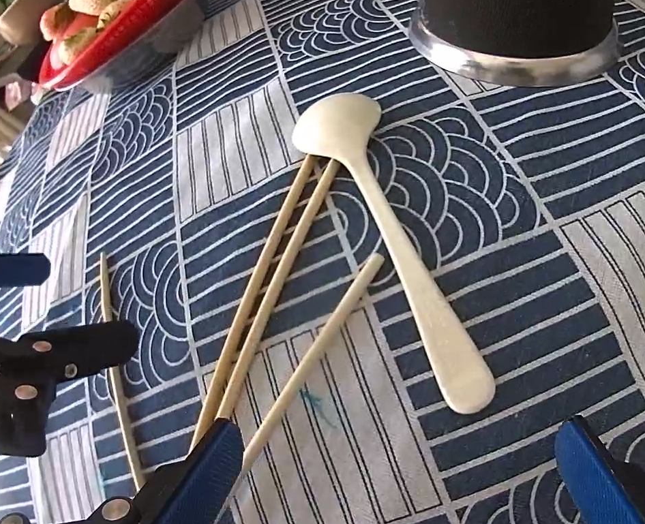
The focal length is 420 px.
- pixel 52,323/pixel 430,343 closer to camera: pixel 430,343
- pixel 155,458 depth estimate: 151 mm
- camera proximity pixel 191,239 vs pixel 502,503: pixel 502,503
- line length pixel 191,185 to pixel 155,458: 133 mm
